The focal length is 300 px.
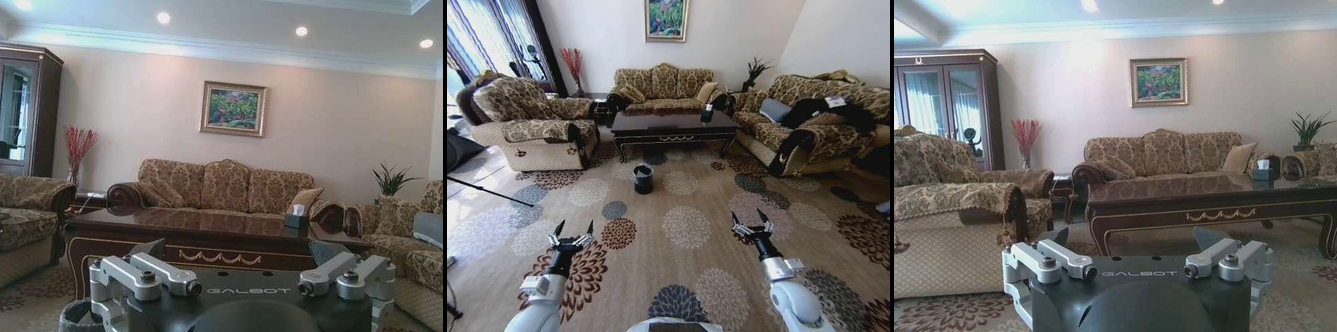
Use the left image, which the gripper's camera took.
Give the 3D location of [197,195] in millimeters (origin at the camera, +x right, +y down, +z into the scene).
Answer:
(-274, 333, 3422)

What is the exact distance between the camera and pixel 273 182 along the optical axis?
3.456m

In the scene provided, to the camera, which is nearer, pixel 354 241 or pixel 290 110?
pixel 354 241

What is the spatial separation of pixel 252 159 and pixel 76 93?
2.335m

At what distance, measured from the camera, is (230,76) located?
12.550 feet

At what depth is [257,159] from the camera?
379.0 centimetres

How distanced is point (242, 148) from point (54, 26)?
2.782 metres

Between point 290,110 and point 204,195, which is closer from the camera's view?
point 204,195

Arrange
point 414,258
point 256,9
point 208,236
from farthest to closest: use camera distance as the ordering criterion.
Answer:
point 256,9
point 414,258
point 208,236

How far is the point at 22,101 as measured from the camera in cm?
340.7

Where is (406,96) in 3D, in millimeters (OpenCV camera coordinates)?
(2362, -893, 3859)

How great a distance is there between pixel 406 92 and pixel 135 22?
344.3 centimetres

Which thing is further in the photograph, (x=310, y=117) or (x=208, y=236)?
(x=310, y=117)

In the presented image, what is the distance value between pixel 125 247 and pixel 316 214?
73.49 inches

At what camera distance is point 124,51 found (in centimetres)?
381.1

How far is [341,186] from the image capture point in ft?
12.393

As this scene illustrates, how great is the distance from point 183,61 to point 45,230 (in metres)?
2.609

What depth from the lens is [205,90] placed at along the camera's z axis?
12.491 feet

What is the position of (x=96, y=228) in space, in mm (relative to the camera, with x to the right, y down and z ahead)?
(-675, 339, 1627)

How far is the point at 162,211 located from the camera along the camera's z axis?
2.255 metres

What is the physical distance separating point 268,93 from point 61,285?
3011mm

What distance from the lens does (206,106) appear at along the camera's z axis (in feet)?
12.464

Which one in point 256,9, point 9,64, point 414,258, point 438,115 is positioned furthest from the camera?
point 438,115
